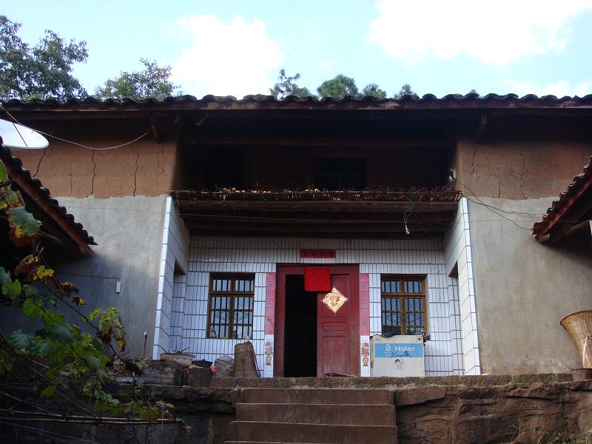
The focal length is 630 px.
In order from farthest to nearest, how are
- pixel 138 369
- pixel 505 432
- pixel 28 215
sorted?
pixel 505 432 → pixel 138 369 → pixel 28 215

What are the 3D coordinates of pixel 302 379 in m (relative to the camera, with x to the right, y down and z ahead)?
(0.08, 2.06, 8.20)

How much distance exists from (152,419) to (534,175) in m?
8.55

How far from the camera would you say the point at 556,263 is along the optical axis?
10.4 meters

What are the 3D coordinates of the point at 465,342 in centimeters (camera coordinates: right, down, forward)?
(293, 210, 1085)

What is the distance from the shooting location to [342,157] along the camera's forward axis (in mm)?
13219

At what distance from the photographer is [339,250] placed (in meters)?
12.4

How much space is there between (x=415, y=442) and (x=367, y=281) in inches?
204

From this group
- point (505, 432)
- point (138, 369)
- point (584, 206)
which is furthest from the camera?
point (584, 206)

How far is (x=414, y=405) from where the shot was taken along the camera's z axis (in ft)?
24.0

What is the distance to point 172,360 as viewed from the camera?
9.57 metres

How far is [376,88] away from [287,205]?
14385 mm

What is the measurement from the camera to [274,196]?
36.7 feet

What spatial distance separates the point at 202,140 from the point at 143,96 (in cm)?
1119

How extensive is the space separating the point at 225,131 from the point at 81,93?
36.0ft

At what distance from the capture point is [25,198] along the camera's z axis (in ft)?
28.4

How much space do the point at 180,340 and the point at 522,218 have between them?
258 inches

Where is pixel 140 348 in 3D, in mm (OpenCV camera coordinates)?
(-2497, 2032, 10086)

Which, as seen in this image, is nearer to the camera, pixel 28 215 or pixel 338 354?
pixel 28 215

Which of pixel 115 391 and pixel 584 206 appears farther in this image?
pixel 584 206

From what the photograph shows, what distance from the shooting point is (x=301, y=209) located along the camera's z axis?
1132cm

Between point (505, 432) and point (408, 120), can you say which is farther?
point (408, 120)

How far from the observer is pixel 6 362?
430cm
